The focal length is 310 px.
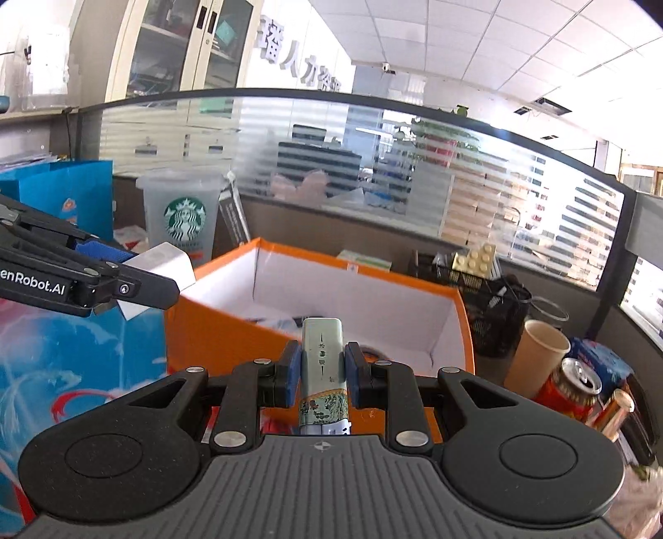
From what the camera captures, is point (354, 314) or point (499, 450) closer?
point (499, 450)

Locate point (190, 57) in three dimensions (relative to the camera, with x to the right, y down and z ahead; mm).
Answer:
(-505, -851, 911)

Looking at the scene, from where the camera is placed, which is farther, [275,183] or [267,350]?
[275,183]

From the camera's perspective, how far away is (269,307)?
1.506 ft

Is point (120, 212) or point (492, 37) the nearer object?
point (120, 212)

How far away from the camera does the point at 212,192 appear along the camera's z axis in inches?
17.85

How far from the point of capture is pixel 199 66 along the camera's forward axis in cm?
97.9

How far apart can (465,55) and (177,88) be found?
11.451 feet

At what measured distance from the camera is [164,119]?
0.591 metres

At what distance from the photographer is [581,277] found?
1.389ft

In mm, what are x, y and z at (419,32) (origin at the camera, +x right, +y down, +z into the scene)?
(1098, -2675, 2504)

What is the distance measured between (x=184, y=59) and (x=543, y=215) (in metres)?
1.260

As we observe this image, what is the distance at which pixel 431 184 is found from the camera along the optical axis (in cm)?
47.6

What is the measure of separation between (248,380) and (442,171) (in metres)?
0.484

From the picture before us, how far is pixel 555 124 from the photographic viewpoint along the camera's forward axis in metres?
3.517

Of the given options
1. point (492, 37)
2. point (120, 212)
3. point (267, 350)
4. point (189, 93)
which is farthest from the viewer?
point (492, 37)

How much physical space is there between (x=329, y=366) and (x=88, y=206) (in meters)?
0.625

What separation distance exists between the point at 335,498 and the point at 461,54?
4184 mm

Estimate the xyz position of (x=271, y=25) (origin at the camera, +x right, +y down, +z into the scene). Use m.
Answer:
(-0.378, -1.974, 1.833)

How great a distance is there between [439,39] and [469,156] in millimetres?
3401

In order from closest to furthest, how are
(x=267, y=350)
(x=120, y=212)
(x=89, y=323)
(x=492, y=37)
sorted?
(x=267, y=350)
(x=89, y=323)
(x=120, y=212)
(x=492, y=37)

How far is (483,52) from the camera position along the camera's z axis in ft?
8.028

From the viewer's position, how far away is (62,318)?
1.057 ft
